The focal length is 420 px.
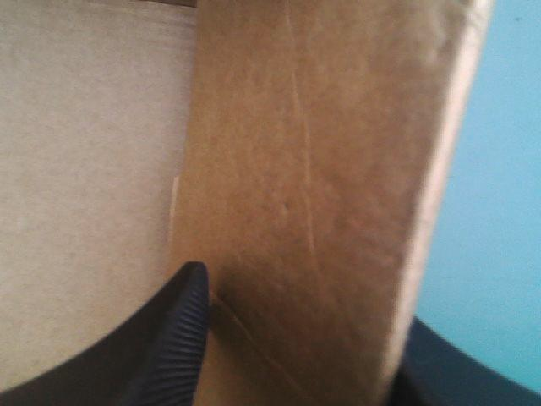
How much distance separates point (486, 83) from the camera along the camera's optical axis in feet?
0.539

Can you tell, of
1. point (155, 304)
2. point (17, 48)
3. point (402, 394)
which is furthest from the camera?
point (17, 48)

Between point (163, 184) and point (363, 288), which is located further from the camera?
point (163, 184)

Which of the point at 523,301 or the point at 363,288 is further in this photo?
the point at 523,301

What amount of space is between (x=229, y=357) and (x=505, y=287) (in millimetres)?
122

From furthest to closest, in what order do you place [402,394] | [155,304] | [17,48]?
1. [17,48]
2. [155,304]
3. [402,394]

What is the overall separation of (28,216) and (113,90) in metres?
0.060

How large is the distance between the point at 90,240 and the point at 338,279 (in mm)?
121

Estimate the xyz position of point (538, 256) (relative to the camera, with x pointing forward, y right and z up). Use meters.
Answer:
(0.171, 0.109, -0.030)

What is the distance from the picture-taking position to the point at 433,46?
0.066m

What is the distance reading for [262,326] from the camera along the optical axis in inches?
3.95

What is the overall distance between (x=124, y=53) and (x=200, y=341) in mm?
109

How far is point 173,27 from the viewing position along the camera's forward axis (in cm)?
15.7

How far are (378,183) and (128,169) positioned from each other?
0.117 m

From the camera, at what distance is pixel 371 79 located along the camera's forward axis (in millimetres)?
74

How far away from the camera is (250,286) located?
10.6 cm

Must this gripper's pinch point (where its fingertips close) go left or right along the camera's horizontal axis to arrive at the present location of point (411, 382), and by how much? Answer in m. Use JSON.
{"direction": "right", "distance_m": 0.021}

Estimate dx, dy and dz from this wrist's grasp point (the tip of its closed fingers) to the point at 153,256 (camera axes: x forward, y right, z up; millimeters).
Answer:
(44, -47, 3)

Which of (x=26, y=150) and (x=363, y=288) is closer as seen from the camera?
(x=363, y=288)

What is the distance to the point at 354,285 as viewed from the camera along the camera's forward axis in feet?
0.249

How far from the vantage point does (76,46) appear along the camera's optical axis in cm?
15.9

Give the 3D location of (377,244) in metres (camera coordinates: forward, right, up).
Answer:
(0.072, 0.018, -0.011)

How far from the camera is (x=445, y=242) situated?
17.2 cm

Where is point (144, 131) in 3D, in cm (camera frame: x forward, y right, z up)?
(16.1, -4.8, 2.0)

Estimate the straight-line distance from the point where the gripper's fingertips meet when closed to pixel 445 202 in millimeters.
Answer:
88

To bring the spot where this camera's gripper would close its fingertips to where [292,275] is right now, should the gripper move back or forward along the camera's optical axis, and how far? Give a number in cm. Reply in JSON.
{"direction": "back", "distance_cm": 3.1}

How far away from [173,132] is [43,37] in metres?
0.060
